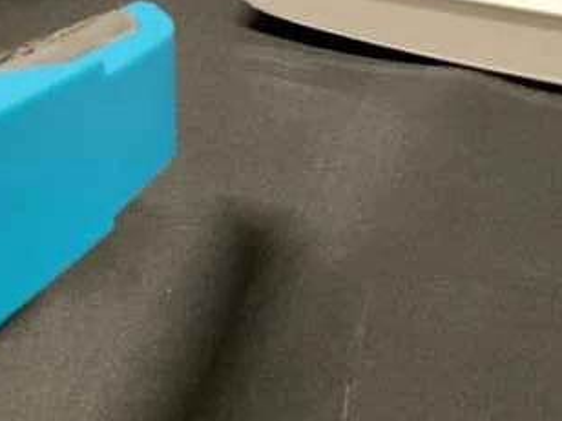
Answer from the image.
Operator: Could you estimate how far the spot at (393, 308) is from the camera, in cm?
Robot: 21.5 cm
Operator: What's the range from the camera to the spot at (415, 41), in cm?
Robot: 27.2 cm
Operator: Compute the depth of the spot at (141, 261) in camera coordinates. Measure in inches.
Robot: 8.7 in
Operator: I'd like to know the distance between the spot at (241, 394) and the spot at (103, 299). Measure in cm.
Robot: 4.6 cm
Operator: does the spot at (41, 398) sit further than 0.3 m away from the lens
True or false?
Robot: False
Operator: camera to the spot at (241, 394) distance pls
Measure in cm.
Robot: 19.7 cm
